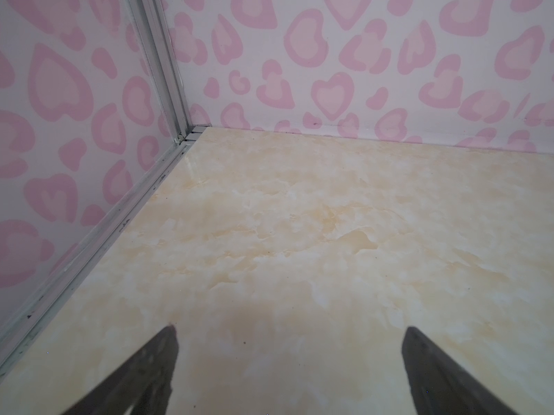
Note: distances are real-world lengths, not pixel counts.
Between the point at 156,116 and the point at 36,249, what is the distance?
0.263 meters

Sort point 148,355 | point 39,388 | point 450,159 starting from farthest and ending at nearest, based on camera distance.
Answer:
point 450,159 > point 39,388 > point 148,355

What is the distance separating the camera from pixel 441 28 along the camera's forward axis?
32.2 cm

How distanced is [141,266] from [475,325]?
312 mm

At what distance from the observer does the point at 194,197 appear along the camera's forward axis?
1.025 ft

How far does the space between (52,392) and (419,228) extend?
1.155 ft

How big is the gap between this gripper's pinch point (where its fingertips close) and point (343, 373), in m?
0.111

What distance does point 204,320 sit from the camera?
0.203 metres

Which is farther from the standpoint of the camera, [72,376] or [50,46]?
[50,46]

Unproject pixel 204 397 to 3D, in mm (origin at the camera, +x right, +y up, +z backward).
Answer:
(-50, -125, -166)

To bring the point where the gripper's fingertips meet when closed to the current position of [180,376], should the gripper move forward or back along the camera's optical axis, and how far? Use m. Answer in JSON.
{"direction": "forward", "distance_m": 0.081}

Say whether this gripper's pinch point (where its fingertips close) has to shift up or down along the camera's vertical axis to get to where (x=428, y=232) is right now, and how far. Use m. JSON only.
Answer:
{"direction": "up", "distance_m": 0.024}

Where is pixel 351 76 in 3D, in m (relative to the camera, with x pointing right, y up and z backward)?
(0.126, 0.204, -0.381)

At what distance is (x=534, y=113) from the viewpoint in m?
0.363

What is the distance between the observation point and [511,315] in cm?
19.4

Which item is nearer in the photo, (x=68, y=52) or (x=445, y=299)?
(x=445, y=299)

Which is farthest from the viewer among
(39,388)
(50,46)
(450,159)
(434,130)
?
(434,130)

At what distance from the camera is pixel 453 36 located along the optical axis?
32.5 cm

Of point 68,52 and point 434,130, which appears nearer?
point 68,52

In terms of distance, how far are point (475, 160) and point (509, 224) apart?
0.433ft

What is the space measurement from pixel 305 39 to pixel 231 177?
9.31 inches

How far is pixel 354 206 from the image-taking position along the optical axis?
29.2cm

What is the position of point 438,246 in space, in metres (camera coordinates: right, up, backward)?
(0.177, -0.040, -0.246)

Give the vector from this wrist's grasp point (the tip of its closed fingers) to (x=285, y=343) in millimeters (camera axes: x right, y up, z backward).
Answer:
(4, -52, -93)

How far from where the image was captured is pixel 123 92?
36.3cm

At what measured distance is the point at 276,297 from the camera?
8.42 inches

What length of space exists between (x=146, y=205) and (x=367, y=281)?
0.273m
